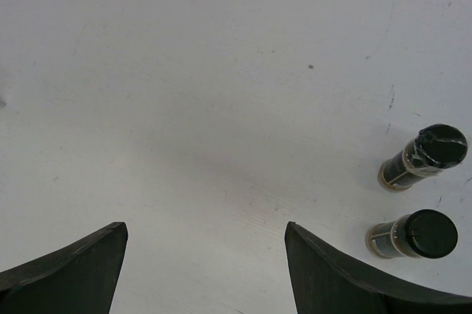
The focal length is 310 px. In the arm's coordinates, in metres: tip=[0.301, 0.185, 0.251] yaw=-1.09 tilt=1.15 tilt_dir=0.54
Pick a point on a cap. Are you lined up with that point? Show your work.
Cap: pixel (430, 230)
Spot straight below the gripper: (238, 258)
Gap right in the picture ≈ 0.166 m
Gap up in the picture ≈ 0.015 m
Picture right, in the arm's axes = (cos(yaw), sin(yaw)) = (cos(-1.09), sin(-1.09)) = (0.462, -0.887)
Picture up, in the arm's axes = (-sin(yaw), cos(yaw)) = (0.887, 0.462)
Move = gap right × picture right + gap up × picture up = 0.166 × (0.462, -0.887) + 0.015 × (0.887, 0.462) = (0.090, -0.140) m
New position = tip + move = (0.301, 0.185) + (0.090, -0.140) = (0.391, 0.045) m
Length of the move = √(0.090² + (-0.140)²) = 0.166 m
Lined up (within 0.02 m)? 0.166 ≥ 0.02, so no
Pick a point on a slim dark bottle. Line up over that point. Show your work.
Slim dark bottle: pixel (439, 148)
Spot straight below the gripper: (238, 258)
Gap right in the picture ≈ 0.182 m
Gap up in the picture ≈ 0.085 m
Picture right, in the arm's axes = (cos(yaw), sin(yaw)) = (cos(-1.09), sin(-1.09)) = (0.462, -0.887)
Picture up, in the arm's axes = (-sin(yaw), cos(yaw)) = (0.887, 0.462)
Move = gap right × picture right + gap up × picture up = 0.182 × (0.462, -0.887) + 0.085 × (0.887, 0.462) = (0.159, -0.122) m
New position = tip + move = (0.301, 0.185) + (0.159, -0.122) = (0.460, 0.063) m
Length of the move = √(0.159² + (-0.122)²) = 0.200 m
Lined up already (within 0.02 m)? 0.200 ≥ 0.02, so no
